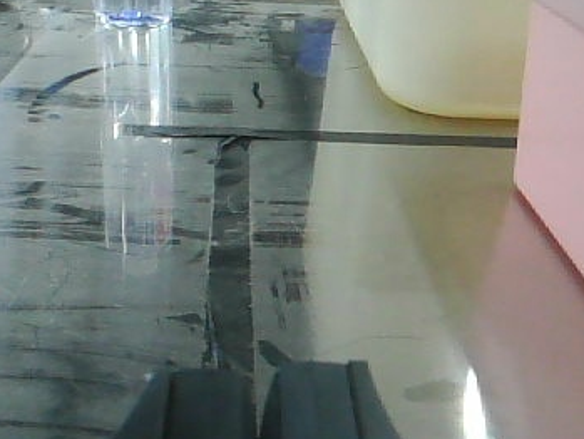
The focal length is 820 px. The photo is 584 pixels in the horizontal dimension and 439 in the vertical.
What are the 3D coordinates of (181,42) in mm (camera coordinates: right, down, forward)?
(-84, -134, 623)

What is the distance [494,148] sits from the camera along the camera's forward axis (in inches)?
17.40

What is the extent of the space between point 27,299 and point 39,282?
0.038 feet

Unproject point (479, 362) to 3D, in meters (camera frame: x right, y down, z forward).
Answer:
(0.059, 0.045, 0.264)

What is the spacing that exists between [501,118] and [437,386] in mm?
258

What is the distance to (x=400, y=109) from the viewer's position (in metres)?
0.50

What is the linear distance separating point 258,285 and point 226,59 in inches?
12.69

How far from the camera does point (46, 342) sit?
25.8cm

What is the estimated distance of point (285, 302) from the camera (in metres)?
0.29

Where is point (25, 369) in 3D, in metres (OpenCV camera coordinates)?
(-0.079, 0.045, 0.244)

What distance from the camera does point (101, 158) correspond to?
1.323 ft

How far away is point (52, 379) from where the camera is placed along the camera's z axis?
9.48 inches

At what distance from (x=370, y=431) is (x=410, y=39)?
1.317 ft

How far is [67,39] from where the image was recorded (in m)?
0.61

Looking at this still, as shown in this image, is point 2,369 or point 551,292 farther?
point 551,292

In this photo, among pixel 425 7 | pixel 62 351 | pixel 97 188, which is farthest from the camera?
pixel 425 7

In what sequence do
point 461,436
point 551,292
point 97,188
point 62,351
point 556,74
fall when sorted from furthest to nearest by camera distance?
point 97,188 → point 556,74 → point 551,292 → point 62,351 → point 461,436

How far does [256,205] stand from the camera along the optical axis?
36.4 centimetres

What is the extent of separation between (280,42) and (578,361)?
1.397 feet

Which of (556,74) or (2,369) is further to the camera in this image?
(556,74)

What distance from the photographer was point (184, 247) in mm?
324

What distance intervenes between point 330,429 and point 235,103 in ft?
1.36

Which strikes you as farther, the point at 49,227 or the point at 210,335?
the point at 49,227
